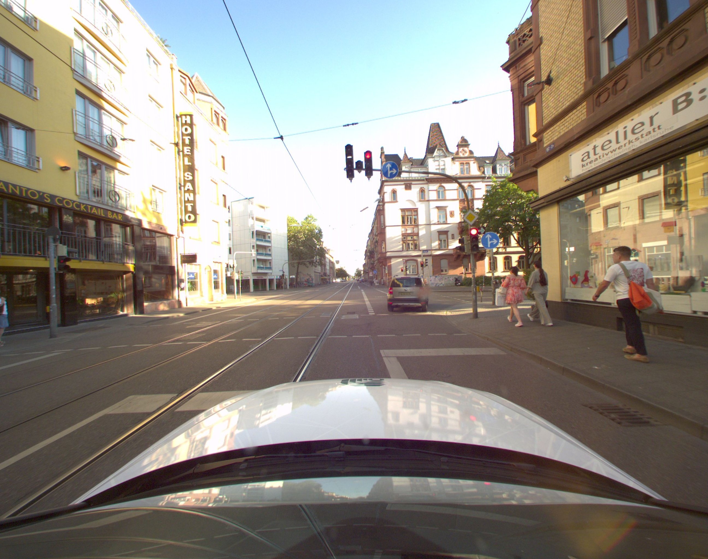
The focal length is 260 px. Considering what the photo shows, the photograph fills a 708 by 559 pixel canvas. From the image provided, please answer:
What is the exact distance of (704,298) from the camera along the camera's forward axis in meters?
4.32

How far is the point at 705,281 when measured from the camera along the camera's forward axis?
4424 millimetres

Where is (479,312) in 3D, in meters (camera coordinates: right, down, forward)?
(4.72, 1.33, 10.34)

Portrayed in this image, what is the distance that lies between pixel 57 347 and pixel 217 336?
4.39m

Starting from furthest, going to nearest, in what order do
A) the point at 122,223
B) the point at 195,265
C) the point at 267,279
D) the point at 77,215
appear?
1. the point at 267,279
2. the point at 195,265
3. the point at 122,223
4. the point at 77,215

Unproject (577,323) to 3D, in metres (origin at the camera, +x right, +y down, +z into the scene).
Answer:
(5.47, 1.13, 6.63)

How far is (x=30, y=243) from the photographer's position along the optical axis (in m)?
9.82

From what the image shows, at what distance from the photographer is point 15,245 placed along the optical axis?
30.6 ft

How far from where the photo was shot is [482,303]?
46.3 ft

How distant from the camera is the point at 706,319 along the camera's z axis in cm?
424

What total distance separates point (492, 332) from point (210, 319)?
38.0ft

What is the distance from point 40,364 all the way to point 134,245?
36.4 ft

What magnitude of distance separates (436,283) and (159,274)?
104 ft

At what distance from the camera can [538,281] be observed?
713 cm

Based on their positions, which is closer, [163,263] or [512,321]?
[512,321]

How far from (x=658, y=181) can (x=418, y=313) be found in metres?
7.76

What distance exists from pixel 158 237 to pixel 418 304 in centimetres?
1684

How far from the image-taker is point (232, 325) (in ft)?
32.7

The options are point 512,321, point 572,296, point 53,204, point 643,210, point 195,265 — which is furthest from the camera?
point 195,265

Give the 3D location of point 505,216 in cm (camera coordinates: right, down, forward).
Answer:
(1626, -675, 2947)

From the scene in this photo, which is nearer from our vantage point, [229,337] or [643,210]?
[229,337]

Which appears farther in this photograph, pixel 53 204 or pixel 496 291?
pixel 53 204

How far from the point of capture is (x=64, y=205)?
10.9m
